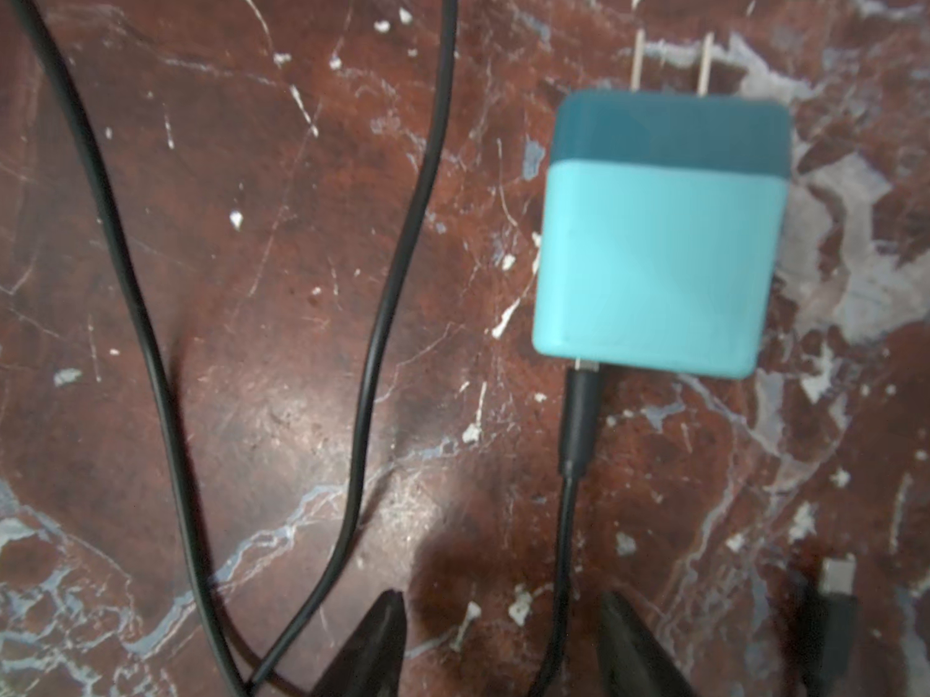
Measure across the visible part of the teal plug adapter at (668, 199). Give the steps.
Physical size: about 4.2 cm
Edge pixels: (546, 184), (782, 214)
Size in pixels = sqrt((782 - 546)^2 + (214 - 184)^2) = 238 px
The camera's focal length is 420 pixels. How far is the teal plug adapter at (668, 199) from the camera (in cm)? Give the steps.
Depth = focal length * physical size / size in pixels = 420 * 4.2 / 238 = 7.4 cm
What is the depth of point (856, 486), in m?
0.093
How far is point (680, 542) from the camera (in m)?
0.097
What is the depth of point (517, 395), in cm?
10.1
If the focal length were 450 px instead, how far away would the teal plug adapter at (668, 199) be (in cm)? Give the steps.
Depth = focal length * physical size / size in pixels = 450 * 4.2 / 238 = 7.9 cm
